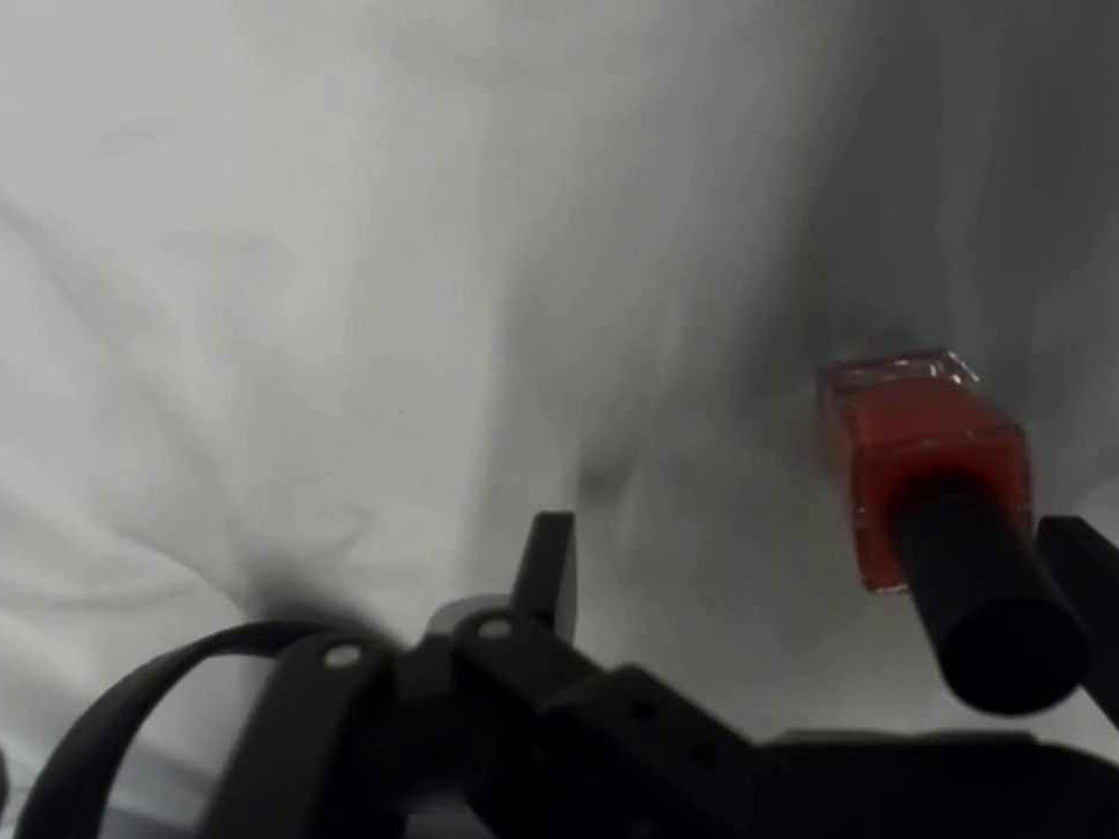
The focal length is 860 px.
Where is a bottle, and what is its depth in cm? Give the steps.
Pixel: (927, 455)
Opposite edges: (844, 483), (1025, 439)
Size in the image = √((1025 − 844)² + (483 − 439)²) = 186 px
Actual size ≈ 2.8 cm
Distance from the camera = focal length × actual size ÷ size in the image = 860 × 2.8 ÷ 186 = 12.9 cm
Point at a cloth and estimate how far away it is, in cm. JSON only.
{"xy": [246, 293], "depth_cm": 17.5}
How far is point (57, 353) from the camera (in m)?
0.18
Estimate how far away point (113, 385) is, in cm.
18.4
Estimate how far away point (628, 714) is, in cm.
9.0
